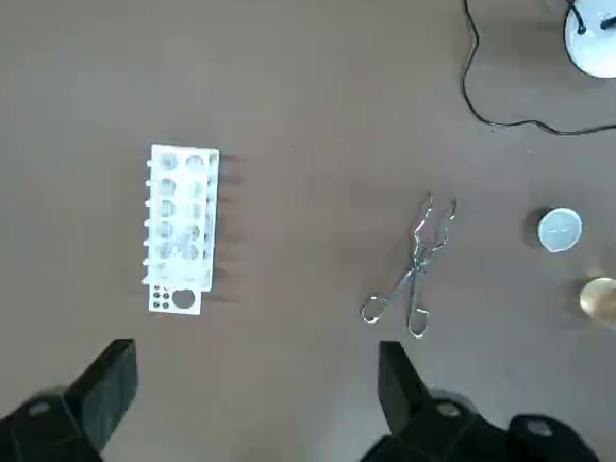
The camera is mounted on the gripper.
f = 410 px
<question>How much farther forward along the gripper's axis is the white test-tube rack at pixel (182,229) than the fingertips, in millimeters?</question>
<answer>Approx. 382mm.</answer>
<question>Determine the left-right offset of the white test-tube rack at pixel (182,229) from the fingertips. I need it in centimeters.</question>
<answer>12.9cm to the left.</answer>
